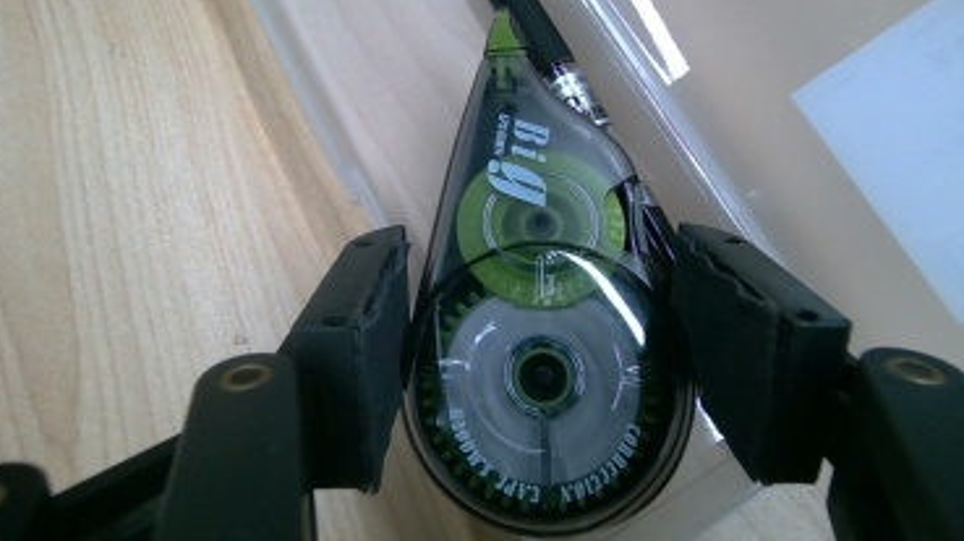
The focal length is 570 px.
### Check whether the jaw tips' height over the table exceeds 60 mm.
no

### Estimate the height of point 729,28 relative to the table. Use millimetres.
0

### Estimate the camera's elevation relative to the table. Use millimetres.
132

